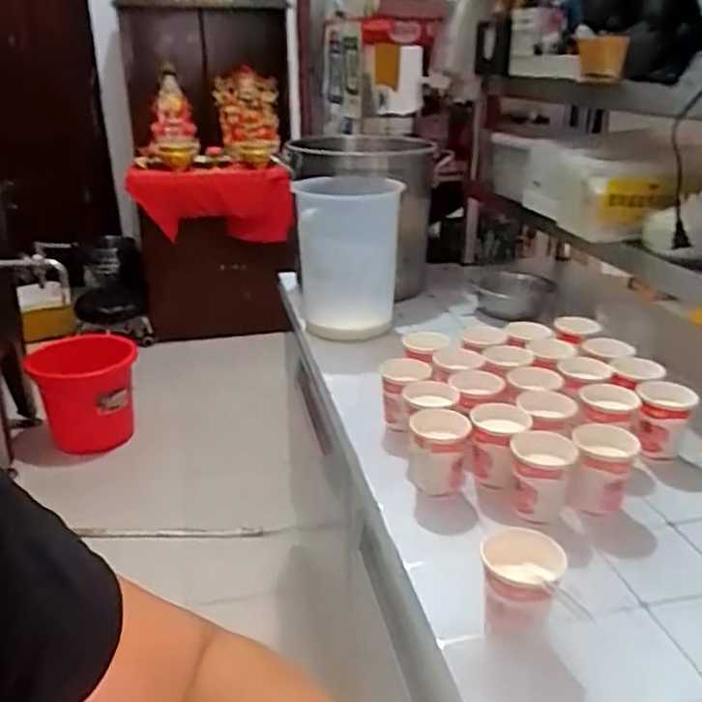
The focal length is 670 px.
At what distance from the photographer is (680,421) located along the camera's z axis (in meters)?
0.804

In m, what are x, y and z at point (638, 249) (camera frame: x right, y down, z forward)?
(0.407, -0.143, 0.944)

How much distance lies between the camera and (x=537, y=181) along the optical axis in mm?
1211

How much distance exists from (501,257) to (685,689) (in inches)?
54.64

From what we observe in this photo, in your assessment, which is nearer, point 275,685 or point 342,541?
point 275,685

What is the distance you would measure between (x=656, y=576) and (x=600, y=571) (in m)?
0.052

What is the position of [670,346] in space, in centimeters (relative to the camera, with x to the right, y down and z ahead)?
(48.7, -0.7, 101.6)

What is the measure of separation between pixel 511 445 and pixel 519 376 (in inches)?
7.31

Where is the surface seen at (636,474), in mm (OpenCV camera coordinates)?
(343, 148, 802)

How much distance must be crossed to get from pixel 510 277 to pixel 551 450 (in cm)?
71.8

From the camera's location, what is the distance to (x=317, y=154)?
4.211ft

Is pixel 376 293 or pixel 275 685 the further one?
pixel 376 293

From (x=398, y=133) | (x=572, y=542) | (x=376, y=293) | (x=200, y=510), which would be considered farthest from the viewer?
(x=200, y=510)

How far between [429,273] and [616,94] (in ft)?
1.947

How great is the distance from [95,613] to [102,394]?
2.209 meters

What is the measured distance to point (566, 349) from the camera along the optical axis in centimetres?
94.9

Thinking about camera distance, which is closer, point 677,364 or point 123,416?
point 677,364

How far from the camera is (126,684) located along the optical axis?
28.4cm

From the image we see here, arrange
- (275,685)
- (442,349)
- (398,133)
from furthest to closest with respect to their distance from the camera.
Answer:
(398,133)
(442,349)
(275,685)

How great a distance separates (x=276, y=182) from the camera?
281.5 cm

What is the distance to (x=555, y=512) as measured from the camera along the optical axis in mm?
740

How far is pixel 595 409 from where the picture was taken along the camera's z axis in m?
0.804

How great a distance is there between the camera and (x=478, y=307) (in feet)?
4.293
